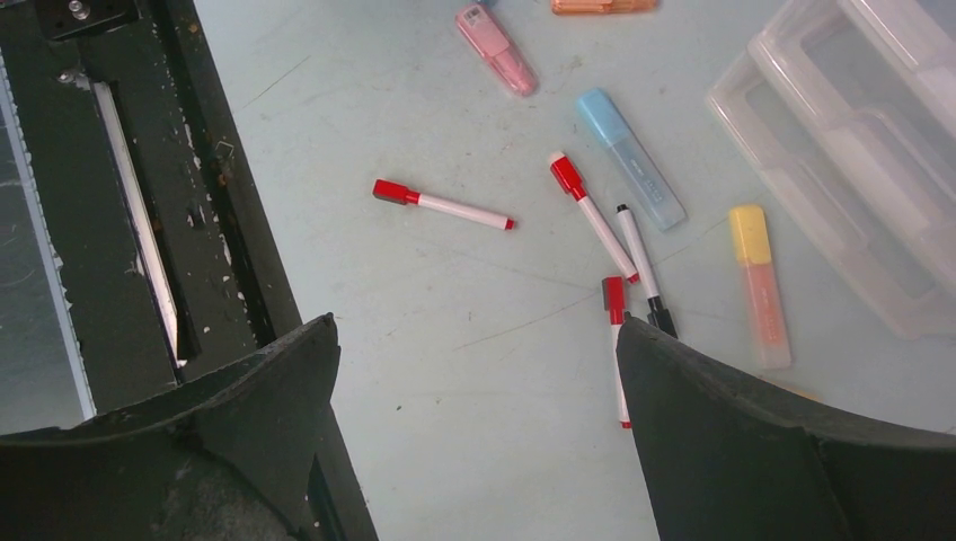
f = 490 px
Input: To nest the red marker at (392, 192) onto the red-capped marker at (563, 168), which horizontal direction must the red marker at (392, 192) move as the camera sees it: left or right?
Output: Right.
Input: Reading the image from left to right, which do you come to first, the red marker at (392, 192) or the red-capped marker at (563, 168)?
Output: The red marker.
